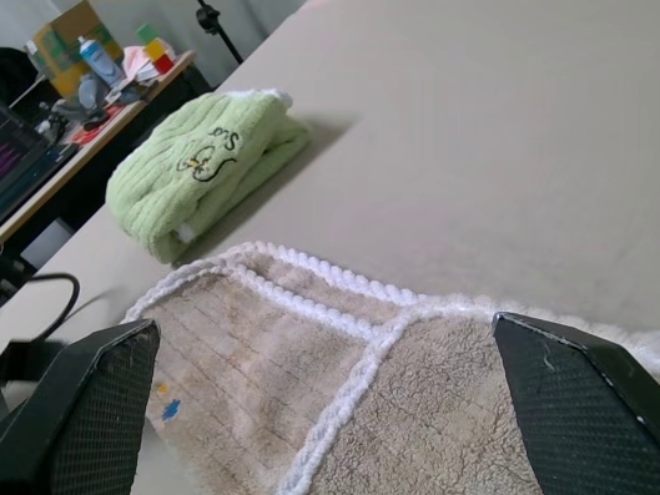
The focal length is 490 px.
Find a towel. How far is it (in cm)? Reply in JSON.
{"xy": [226, 142], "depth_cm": 36.0}
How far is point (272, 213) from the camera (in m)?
0.35
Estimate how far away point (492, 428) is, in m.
0.15
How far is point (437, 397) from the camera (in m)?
0.17
